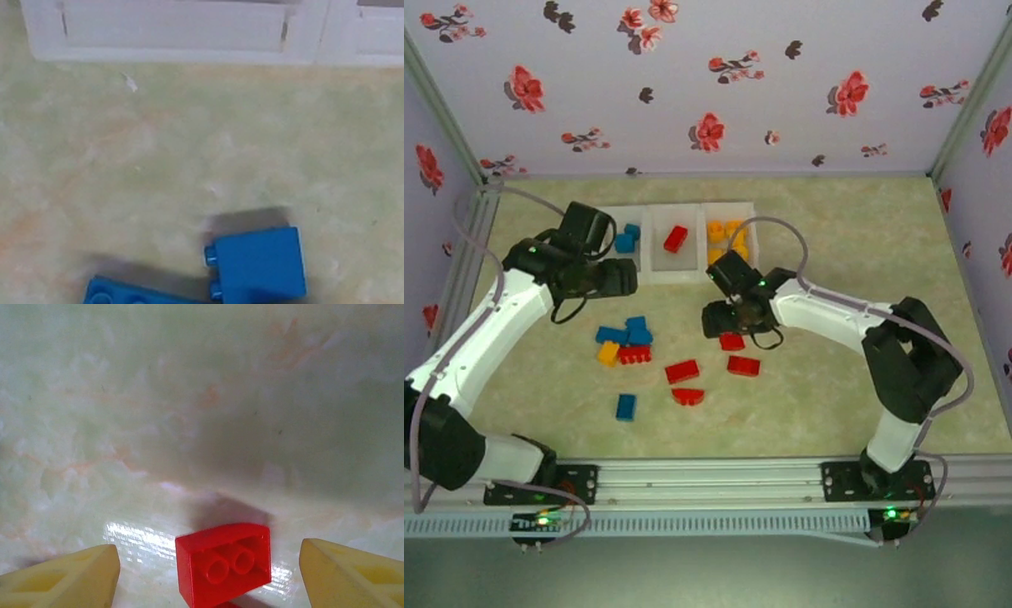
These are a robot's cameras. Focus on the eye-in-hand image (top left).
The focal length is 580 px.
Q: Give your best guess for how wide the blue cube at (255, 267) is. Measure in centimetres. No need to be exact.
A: Somewhere near 4 cm.
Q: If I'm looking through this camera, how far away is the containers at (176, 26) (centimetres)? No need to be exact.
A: It's 24 cm away.
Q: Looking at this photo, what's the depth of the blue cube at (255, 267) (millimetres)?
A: The blue cube at (255, 267) sits about 263 mm away.
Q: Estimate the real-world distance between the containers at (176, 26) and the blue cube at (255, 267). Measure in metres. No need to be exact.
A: Close to 0.11 m.
